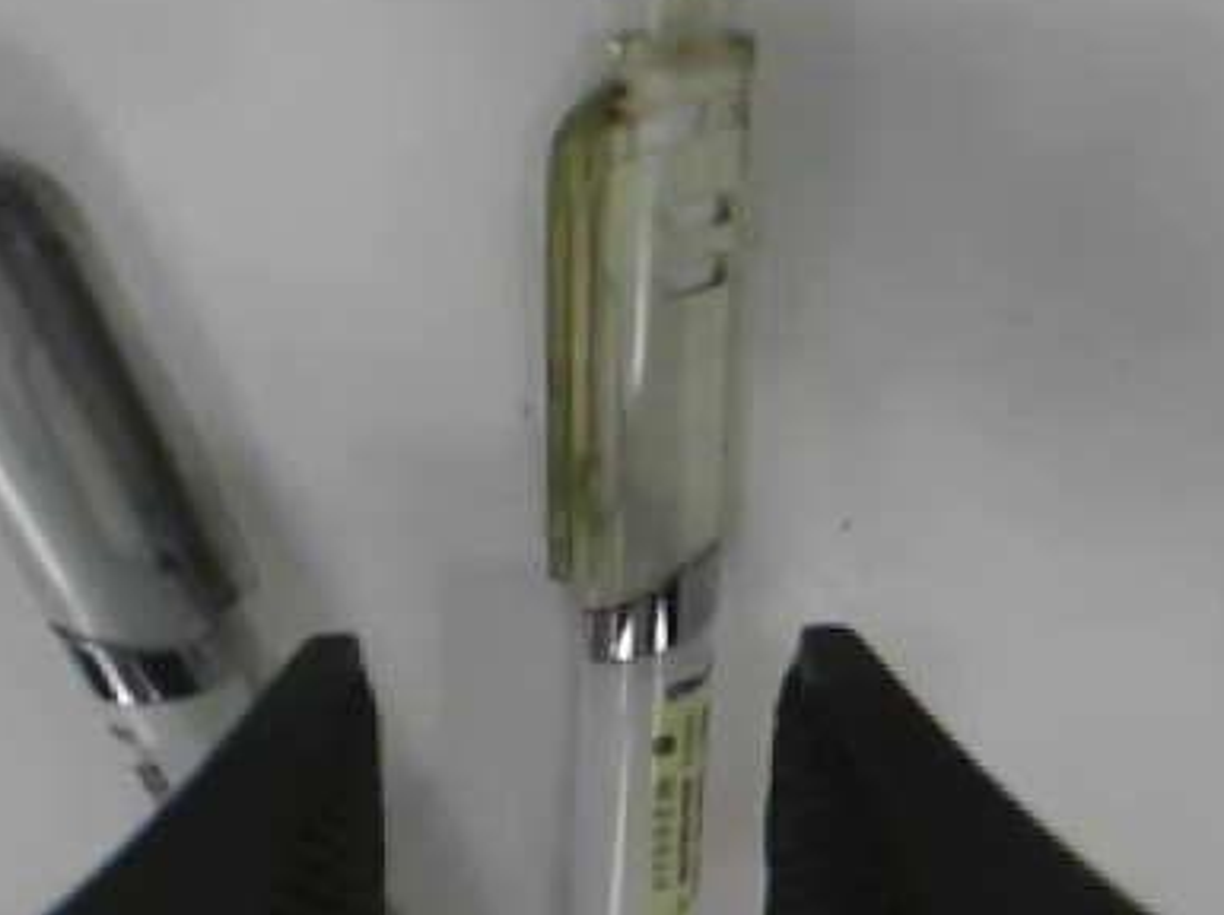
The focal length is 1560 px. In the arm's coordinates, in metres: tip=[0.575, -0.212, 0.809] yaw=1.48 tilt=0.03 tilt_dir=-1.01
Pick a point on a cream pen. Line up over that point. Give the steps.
Cream pen: at (640, 605)
Where the gripper would land: (567, 586)
Gap right in the picture ≈ 0.006 m
Gap up in the picture ≈ -0.001 m
Picture right, in the arm's axes = (cos(yaw), sin(yaw)) = (cos(1.48), sin(1.48)) = (0.091, 0.996)
Picture up, in the arm's axes = (-sin(yaw), cos(yaw)) = (-0.996, 0.091)
Move = gap right × picture right + gap up × picture up = 0.006 × (0.091, 0.996) + (-0.001) × (-0.996, 0.091) = (0.002, 0.006) m
Goal = tip + move = (0.575, -0.212) + (0.002, 0.006) = (0.577, -0.206) m
Length of the move = √(0.002² + 0.006²) = 0.006 m
Lined up to begin with (within 0.02 m)? 0.006 < 0.02, so yes
